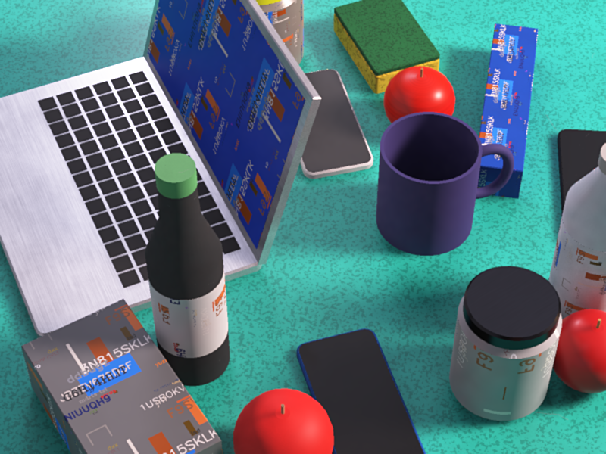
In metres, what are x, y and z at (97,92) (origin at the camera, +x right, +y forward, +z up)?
(-0.206, 1.354, 0.135)

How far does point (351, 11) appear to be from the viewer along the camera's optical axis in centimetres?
140.9

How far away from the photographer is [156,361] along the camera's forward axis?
1076 millimetres

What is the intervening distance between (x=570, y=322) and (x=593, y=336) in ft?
0.080

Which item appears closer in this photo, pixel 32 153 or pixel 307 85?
pixel 307 85

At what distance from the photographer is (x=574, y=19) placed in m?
1.449

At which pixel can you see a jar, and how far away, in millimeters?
[505,343], 1029 millimeters

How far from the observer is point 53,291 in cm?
118.4

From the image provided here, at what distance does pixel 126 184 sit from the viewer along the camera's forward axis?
1269mm

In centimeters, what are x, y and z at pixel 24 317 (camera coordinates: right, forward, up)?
(-24.3, 118.0, -7.9)

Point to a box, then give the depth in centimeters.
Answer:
[507, 103], 130.6 centimeters

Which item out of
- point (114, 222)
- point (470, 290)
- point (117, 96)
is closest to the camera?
point (470, 290)

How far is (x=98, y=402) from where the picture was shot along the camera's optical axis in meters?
1.049

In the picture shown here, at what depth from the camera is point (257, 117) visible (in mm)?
1175

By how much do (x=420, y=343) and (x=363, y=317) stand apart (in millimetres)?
56

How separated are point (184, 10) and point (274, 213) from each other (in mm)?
245

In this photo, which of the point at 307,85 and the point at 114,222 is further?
the point at 114,222

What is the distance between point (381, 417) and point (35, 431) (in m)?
0.282

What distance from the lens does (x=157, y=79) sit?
136.6 centimetres
